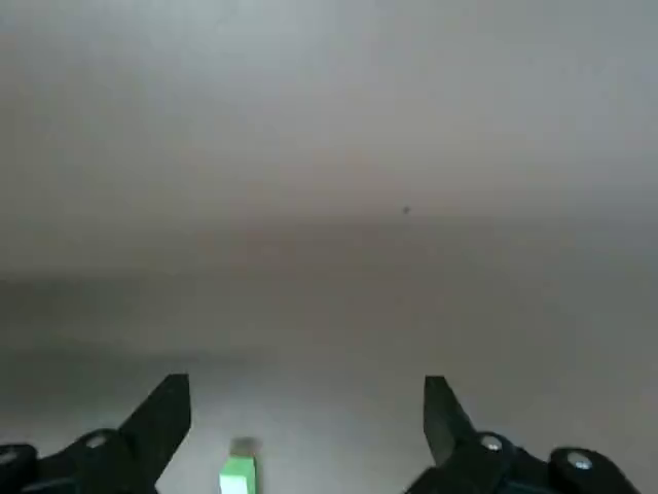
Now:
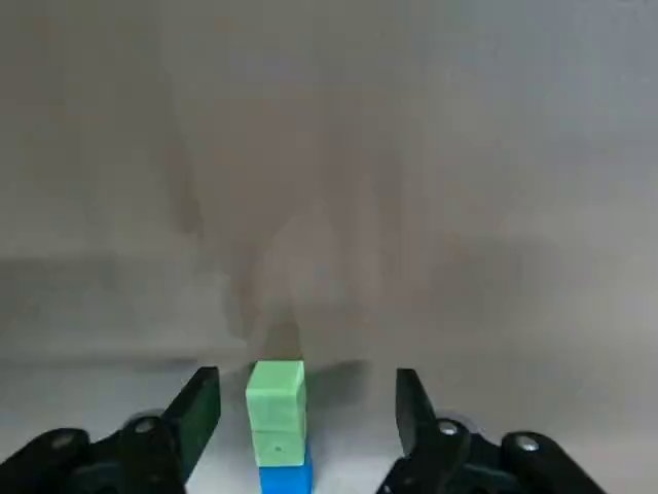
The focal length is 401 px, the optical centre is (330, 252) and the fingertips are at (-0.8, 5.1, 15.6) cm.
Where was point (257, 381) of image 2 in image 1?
[226, 470]
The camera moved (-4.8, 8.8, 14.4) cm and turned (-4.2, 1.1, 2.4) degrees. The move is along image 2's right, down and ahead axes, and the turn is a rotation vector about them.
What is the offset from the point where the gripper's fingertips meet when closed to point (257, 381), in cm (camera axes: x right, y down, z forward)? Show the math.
Same point in image 1: (226, 470)
Lens distortion: too large to triangulate
Depth by eye ≈ 14.8 cm
Right of the camera = (x − centre x) × depth / focal length = (257 − 330) × 14.8 / 401 = -2.7 cm
Down from the camera = (y − centre y) × depth / focal length = (381 − 252) × 14.8 / 401 = 4.8 cm
Offset = (right, down, depth) − fingertips = (-2.7, 4.8, 14.8) − (-0.8, 5.1, 15.6) = (-1.9, -0.3, -0.8) cm
Between the fingers? yes
